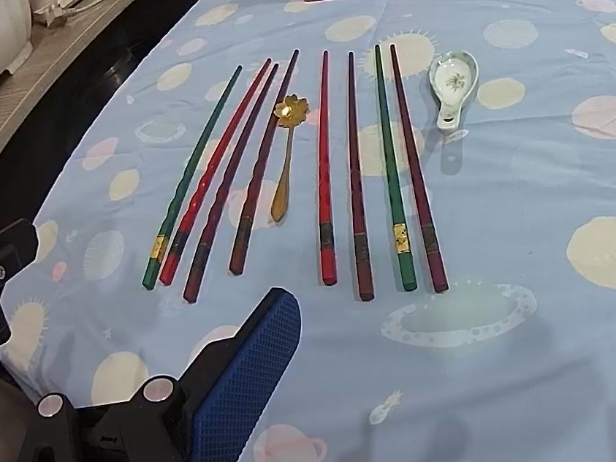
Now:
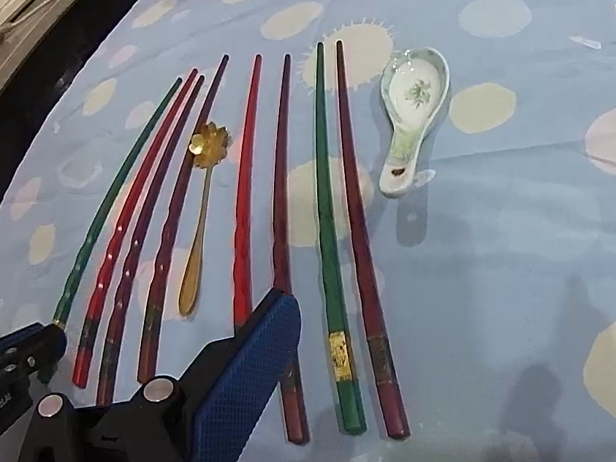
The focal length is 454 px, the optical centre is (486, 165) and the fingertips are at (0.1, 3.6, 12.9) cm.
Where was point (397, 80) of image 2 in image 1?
[441, 72]
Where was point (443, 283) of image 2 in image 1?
[473, 197]
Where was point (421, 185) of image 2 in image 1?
[458, 139]
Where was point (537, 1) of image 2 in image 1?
[542, 24]
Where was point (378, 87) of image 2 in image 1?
[425, 77]
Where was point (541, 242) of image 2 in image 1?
[539, 174]
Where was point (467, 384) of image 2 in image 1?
[488, 256]
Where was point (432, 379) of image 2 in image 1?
[464, 253]
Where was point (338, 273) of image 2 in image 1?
[399, 191]
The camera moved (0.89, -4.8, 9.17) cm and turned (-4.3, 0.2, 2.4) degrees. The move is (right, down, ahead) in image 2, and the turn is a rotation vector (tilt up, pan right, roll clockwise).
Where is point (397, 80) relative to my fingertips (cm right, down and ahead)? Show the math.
Same point in image 1: (441, 72)
Lens distortion: small
Without the rotation = (441, 72) rotated by (4.3, -0.2, -2.4) degrees = (434, 38)
Disparity in y = 38 − 80 = -42 px
Pixels from centre = 38 − 165 = -127 px
Depth = (focal length × move down − pixels from centre × move ahead) / disparity = (454 × (-4.8) − (-127) × 9.17) / (-42) = (-2179.2 − (-1164.59)) / (-42) = -1014.61 / (-42) = 24.2 cm
Right of the camera ≈ -4.8 cm
Down from the camera ≈ -4.7 cm
Offset = (right, down, depth) − fingertips = (-4.8, -4.7, 24.2) − (0.1, 3.6, 12.9) = (-4.9, -8.3, 11.3) cm
Is that point where the fingertips would close? no
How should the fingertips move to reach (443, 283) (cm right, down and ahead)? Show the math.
Same point in image 1: (473, 197)
Lens distortion: small
Without the rotation = (473, 197) rotated by (4.3, -0.2, -2.4) degrees = (472, 163)
Disparity in y = 163 − 283 = -120 px
Pixels from centre = 163 − 165 = -2 px
Depth = (focal length × move down − pixels from centre × move ahead) / disparity = (454 × (-4.8) − (-2) × 9.17) / (-120) = (-2179.2 − (-18.34)) / (-120) = -2160.86 / (-120) = 18.0 cm
Right of the camera ≈ -1.8 cm
Down from the camera ≈ 4.8 cm
Offset = (right, down, depth) − fingertips = (-1.8, 4.8, 18.0) − (0.1, 3.6, 12.9) = (-1.9, 1.2, 5.1) cm
Is that point where the fingertips would close? no
